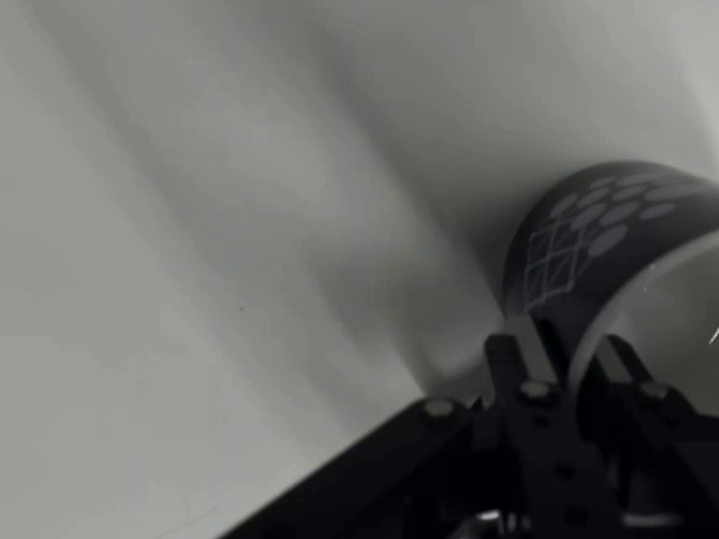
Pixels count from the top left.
[request] Give me the range from the camera to the surface at 559,457. Report lengths in inches.
[reply] 3.9
[request] Could you work out the distance between the surface at 535,517 and the cup seen at 632,230? Report lengths in inches.
[reply] 3.3
[request] Not the pixel distance, the real one: how far is the surface at 286,83 from the surface at 90,208? Report lengths in inches.
[reply] 3.1
[request] the cup seen at 632,230 further than 10 in from cam
Yes or no?
[reply] No
